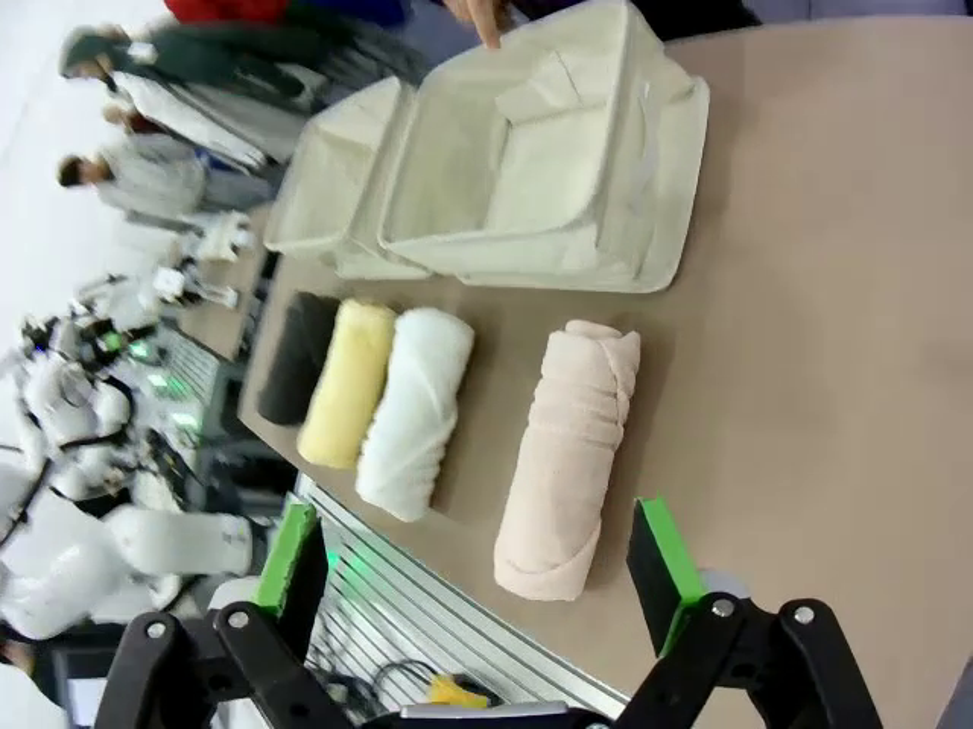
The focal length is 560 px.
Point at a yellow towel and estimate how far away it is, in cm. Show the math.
Pixel: (345, 398)
Edges: (324, 465), (374, 304)
Span in the image = √((374 − 324)² + (465 − 304)²) = 169 px
Real span ≈ 20.8 cm
Distance = focal length × real span ÷ span in the image = 560 × 20.8 ÷ 169 = 68.9 cm
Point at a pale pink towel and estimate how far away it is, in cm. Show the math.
Pixel: (579, 410)
Edges: (532, 599), (601, 325)
Span in the image = √((601 − 532)² + (599 − 325)²) = 283 px
Real span ≈ 21.2 cm
Distance = focal length × real span ÷ span in the image = 560 × 21.2 ÷ 283 = 42.0 cm
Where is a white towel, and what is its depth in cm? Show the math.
Pixel: (414, 424)
Edges: (389, 510), (442, 312)
Span in the image = √((442 − 389)² + (510 − 312)²) = 205 px
Real span ≈ 20.4 cm
Distance = focal length × real span ÷ span in the image = 560 × 20.4 ÷ 205 = 55.7 cm
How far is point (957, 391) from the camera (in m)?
0.260
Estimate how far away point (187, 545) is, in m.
0.797
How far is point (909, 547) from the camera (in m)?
0.264
